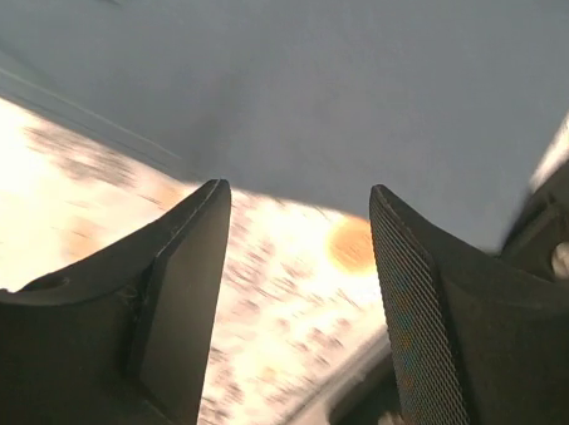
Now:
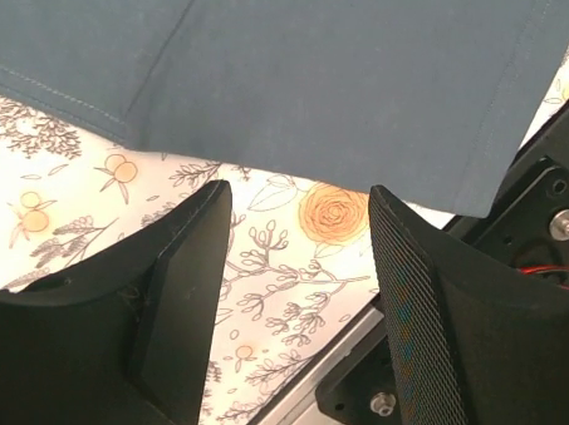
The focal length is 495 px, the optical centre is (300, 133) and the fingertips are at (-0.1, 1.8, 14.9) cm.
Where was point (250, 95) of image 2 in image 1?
[296, 136]
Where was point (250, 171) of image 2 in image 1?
[289, 204]
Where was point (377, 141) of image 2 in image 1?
[405, 179]
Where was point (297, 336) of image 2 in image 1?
[316, 360]
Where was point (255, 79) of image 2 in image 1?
[302, 121]
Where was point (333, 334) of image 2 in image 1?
[349, 358]
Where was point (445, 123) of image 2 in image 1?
[467, 165]
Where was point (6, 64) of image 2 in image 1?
[73, 99]
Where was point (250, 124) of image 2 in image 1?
[293, 162]
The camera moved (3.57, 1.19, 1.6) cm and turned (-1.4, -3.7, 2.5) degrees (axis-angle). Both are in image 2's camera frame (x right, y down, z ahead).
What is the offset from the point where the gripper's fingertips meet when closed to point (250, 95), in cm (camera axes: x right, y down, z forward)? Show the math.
Match in image 1: (296, 136)
Lens distortion: small
With the camera's turn undone = (296, 136) rotated by (1.4, 3.7, -2.5) degrees = (328, 123)
Disparity in x = 328 - 250 = 78 px
Pixels from centre = 328 - 300 = 28 px
Depth = (focal length * move right - pixels from centre * move ahead) / disparity = (495 * 3.57 - 28 * 1.6) / 78 = (1767.15 - 44.8) / 78 = 1722.35 / 78 = 22.1 cm
Right of the camera = (x - centre x) * depth / focal length = (250 - 300) * 22.1 / 495 = -2.2 cm
Down from the camera = (y - centre y) * depth / focal length = (95 - 133) * 22.1 / 495 = -1.7 cm
Offset = (right, down, depth) - fingertips = (-2.2, -1.7, 22.1) - (-0.1, 1.8, 14.9) = (-2.1, -3.5, 7.2) cm
Between the fingers? no
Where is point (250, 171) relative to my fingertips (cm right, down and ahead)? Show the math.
Match in image 1: (289, 204)
Lens distortion: small
With the camera's turn undone = (289, 204) rotated by (1.4, 3.7, -2.5) degrees = (324, 191)
Disparity in x = 324 - 250 = 74 px
Pixels from centre = 324 - 300 = 24 px
Depth = (focal length * move right - pixels from centre * move ahead) / disparity = (495 * 3.57 - 24 * 1.6) / 74 = (1767.15 - 38.4) / 74 = 1728.75 / 74 = 23.4 cm
Right of the camera = (x - centre x) * depth / focal length = (250 - 300) * 23.4 / 495 = -2.4 cm
Down from the camera = (y - centre y) * depth / focal length = (171 - 133) * 23.4 / 495 = 1.8 cm
Offset = (right, down, depth) - fingertips = (-2.4, 1.8, 23.4) - (-0.1, 1.8, 14.9) = (-2.3, 0.0, 8.5) cm
Between the fingers? no
